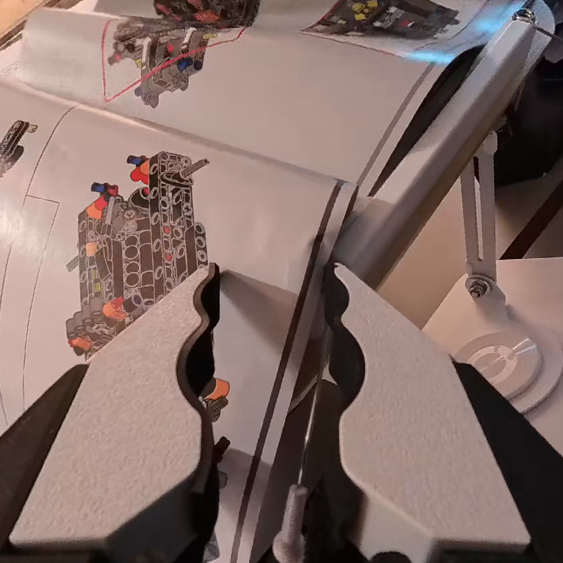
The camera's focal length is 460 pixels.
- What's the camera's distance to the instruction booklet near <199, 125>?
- 215 millimeters
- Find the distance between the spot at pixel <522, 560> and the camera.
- 58 millimeters
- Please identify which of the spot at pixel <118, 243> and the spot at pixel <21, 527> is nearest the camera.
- the spot at pixel <21, 527>
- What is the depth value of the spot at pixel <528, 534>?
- 61 millimeters
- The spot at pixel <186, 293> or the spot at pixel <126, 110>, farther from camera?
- the spot at pixel <126, 110>
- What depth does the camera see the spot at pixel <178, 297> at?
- 114 millimeters
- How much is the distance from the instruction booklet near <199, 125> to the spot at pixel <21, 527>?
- 186 millimeters
